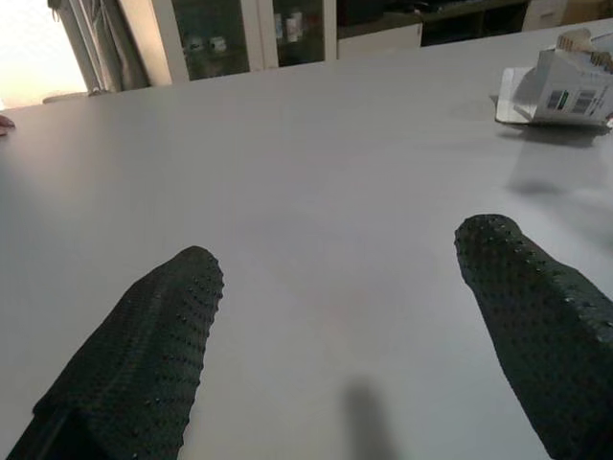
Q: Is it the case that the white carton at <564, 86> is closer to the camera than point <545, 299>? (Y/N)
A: N
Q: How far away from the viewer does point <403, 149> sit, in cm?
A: Close to 35.9 centimeters.
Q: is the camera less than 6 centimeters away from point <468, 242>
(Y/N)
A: N
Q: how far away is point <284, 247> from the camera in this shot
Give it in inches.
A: It's 9.7 inches away.
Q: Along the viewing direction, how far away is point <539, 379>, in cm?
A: Around 6.9 centimeters.
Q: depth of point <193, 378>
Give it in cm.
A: About 7.8 centimeters from the camera.
